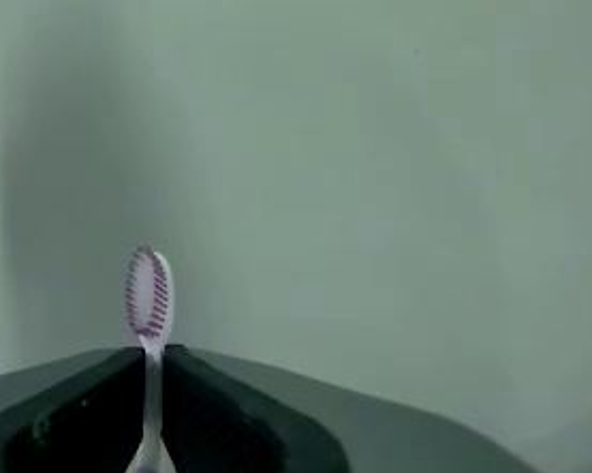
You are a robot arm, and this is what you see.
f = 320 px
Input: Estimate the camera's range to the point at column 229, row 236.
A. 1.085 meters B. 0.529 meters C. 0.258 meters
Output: C
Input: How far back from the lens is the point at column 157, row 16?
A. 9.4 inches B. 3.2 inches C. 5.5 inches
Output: A
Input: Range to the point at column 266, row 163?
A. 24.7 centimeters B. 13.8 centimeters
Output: A
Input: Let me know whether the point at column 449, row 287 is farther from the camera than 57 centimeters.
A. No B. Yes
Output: A
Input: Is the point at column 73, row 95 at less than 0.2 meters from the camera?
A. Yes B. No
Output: B
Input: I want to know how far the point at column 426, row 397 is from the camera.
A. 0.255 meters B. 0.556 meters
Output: A
